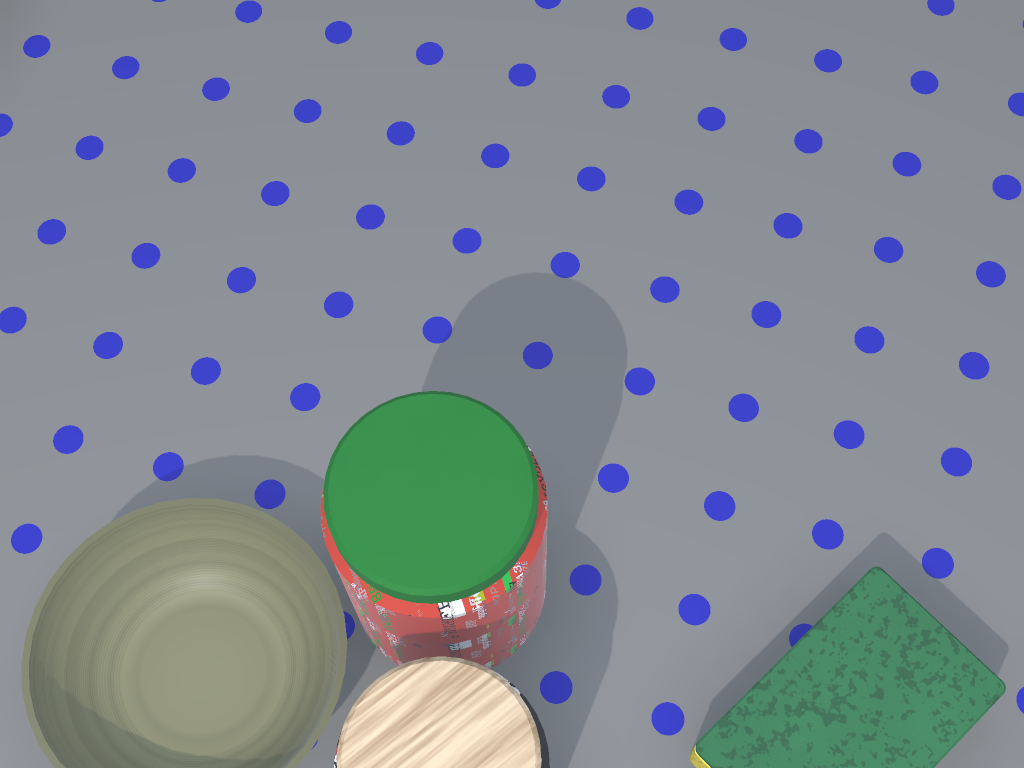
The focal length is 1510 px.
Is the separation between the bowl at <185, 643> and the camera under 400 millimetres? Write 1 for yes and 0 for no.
0
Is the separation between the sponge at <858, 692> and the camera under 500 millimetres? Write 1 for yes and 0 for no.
0
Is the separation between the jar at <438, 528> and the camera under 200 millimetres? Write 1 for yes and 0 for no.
0
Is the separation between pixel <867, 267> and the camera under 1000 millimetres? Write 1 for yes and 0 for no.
1
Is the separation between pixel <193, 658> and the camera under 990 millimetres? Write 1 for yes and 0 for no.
1
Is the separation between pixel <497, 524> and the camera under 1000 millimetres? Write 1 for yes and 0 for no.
1
